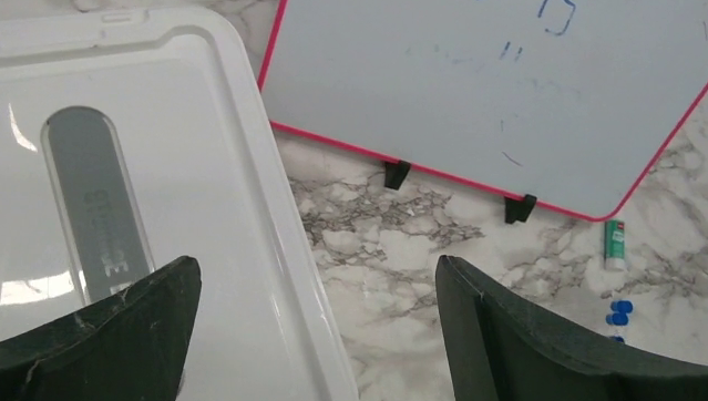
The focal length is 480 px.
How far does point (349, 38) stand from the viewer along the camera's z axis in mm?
415

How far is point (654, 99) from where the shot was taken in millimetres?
478

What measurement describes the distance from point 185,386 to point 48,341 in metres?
0.184

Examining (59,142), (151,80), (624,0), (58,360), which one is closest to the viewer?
(58,360)

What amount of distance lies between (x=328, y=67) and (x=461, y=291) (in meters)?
0.339

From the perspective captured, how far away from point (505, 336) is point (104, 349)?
0.244ft

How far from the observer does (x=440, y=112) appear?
46.0 cm

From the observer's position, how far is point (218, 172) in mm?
281

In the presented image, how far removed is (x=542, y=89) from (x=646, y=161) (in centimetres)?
15.7

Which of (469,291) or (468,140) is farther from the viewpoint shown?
(468,140)

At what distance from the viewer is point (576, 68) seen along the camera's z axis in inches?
17.84

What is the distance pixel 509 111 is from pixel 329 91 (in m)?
0.175

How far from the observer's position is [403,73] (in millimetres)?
436

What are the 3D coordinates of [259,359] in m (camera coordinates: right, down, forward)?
(-0.052, 0.088, 0.264)

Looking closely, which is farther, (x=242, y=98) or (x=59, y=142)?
(x=242, y=98)

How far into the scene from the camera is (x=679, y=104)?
48.4cm

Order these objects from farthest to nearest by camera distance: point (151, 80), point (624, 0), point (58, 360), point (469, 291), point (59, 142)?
point (624, 0) > point (151, 80) > point (59, 142) > point (469, 291) > point (58, 360)

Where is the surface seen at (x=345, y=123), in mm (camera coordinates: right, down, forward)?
(-9, -72, 454)

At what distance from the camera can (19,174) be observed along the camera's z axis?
24.3 cm

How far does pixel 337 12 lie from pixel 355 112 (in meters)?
0.090

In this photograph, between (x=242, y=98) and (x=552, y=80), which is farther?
(x=552, y=80)

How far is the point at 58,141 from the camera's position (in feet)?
0.834

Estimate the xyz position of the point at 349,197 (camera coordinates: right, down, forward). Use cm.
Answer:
(-0.5, -0.3, 47.9)
